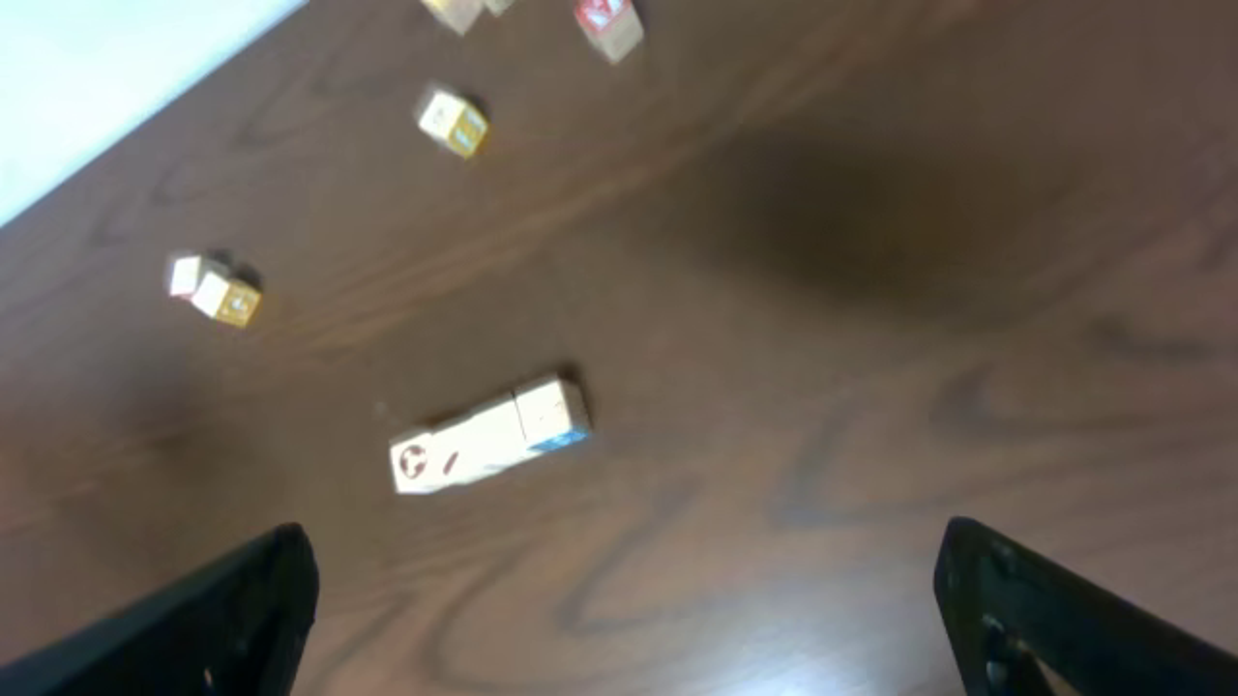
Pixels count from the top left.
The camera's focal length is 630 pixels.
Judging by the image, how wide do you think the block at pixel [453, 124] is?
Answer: 4.4 cm
